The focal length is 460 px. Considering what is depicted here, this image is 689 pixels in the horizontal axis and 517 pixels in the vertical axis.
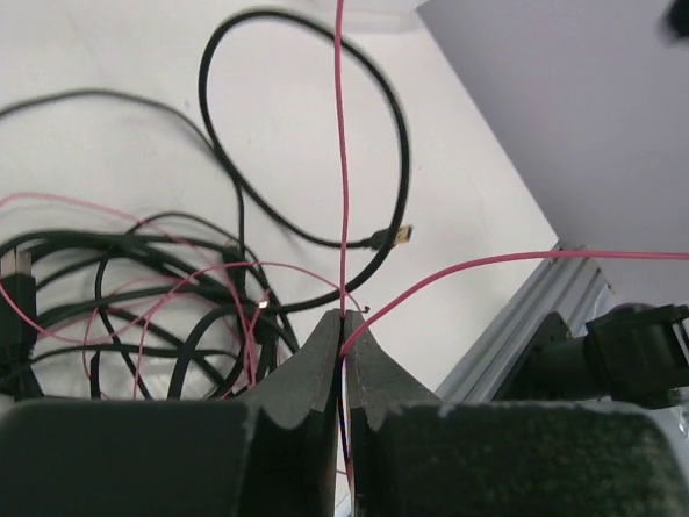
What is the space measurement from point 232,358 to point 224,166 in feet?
0.483

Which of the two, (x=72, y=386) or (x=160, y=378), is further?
(x=160, y=378)

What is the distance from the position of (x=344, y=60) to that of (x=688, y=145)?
46.8 cm

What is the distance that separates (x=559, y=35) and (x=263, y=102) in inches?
18.78

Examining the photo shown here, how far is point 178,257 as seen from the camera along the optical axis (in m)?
0.292

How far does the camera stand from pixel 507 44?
68.1cm

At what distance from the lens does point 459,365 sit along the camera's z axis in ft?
1.384

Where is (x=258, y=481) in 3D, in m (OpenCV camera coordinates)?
(-0.007, 0.018, 0.036)

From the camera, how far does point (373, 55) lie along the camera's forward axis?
551mm

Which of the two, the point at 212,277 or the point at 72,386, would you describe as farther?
the point at 212,277

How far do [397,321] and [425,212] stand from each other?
5.71 inches

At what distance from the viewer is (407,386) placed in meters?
0.084

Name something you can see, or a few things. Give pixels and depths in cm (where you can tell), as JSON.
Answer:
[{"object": "small gold plug", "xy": [402, 231]}, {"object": "rail", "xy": [518, 320], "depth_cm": 51.9}, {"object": "larger dark plug", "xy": [19, 267], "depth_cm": 21.1}, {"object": "red wire", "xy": [343, 157]}]

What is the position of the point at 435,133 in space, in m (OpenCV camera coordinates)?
(0.110, -0.156, 0.570)

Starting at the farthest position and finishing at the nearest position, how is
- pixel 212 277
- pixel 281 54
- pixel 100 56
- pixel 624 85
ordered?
pixel 624 85 > pixel 281 54 > pixel 100 56 > pixel 212 277

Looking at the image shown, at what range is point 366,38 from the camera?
21.83 inches

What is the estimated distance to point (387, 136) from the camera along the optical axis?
0.500 m

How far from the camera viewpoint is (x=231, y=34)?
0.408 meters
